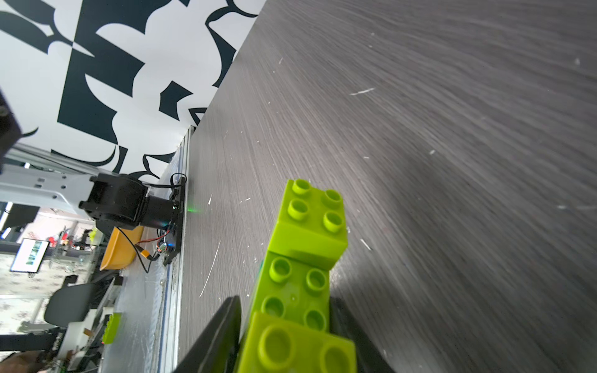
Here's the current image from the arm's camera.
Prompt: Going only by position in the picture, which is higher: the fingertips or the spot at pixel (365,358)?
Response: the fingertips

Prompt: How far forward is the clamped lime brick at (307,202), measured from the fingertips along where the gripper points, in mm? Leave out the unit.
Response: 19

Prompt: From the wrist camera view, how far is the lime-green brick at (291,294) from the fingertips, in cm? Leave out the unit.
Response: 1.7

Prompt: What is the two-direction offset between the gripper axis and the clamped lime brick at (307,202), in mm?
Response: right: 8, up: 40

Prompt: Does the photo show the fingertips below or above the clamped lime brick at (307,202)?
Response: below

